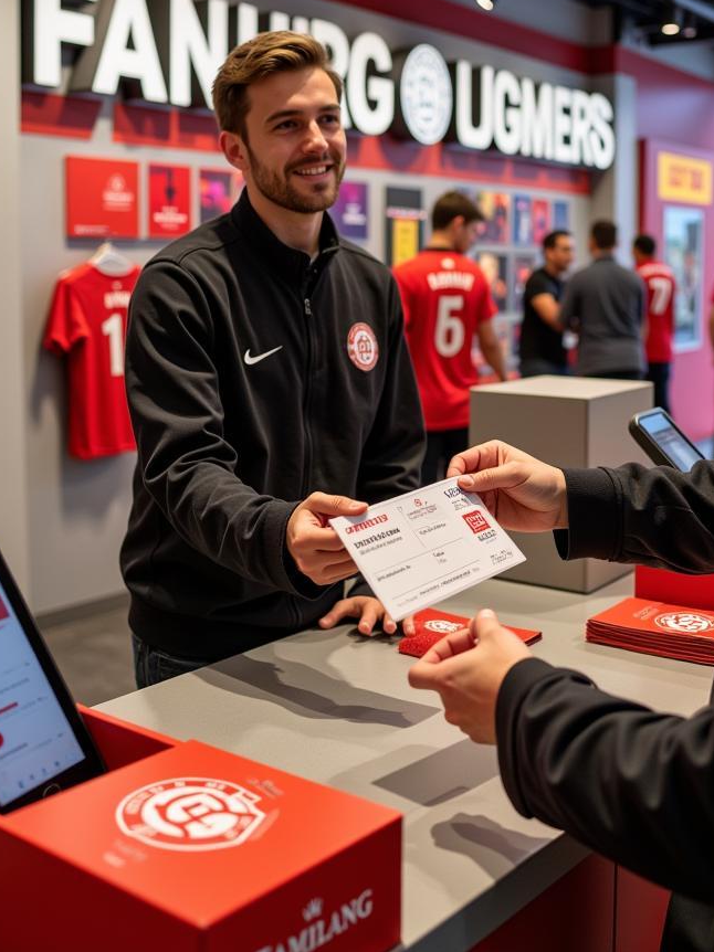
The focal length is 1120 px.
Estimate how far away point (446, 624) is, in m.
1.906
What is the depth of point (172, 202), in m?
5.359
